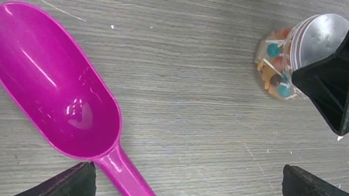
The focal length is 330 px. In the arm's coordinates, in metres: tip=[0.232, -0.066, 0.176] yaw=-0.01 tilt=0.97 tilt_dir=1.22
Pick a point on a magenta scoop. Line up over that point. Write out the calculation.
Magenta scoop: pixel (52, 81)
Going straight down, the gripper lands at: (120, 154)
Gap right in the picture ≈ -0.050 m
Gap up in the picture ≈ 0.056 m
Picture right, in the arm's axes = (cos(yaw), sin(yaw)) = (cos(-0.01), sin(-0.01)) = (1.000, -0.010)
Picture up, in the arm's axes = (-sin(yaw), cos(yaw)) = (0.010, 1.000)
Move = gap right × picture right + gap up × picture up = -0.050 × (1.000, -0.010) + 0.056 × (0.010, 1.000) = (-0.049, 0.057) m
New position = tip + move = (0.232, -0.066) + (-0.049, 0.057) = (0.183, -0.009) m
Distance to move = √((-0.049)² + 0.057²) = 0.075 m
Lined up before the move (within 0.02 m)? 0.075 ≥ 0.02, so no
